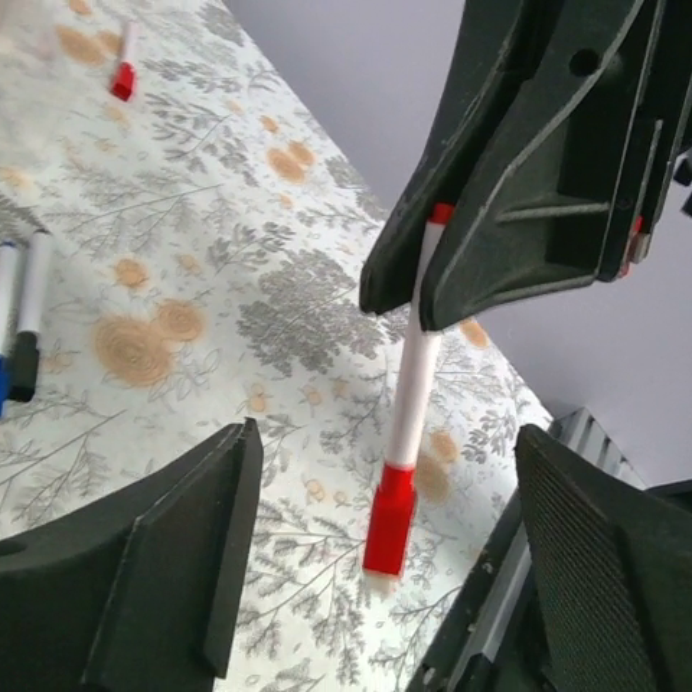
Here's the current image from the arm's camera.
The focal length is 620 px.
(1) If the camera wanted to lean toward the black cap at [23, 359], which way would it lean, right or left?
Options: left | right
Solution: left
(2) Would nudging the black cap at [23, 359] a little to the left in the camera's view make the gap between the black cap at [23, 359] and the gripper smaller or larger?
Options: larger | smaller
Solution: larger
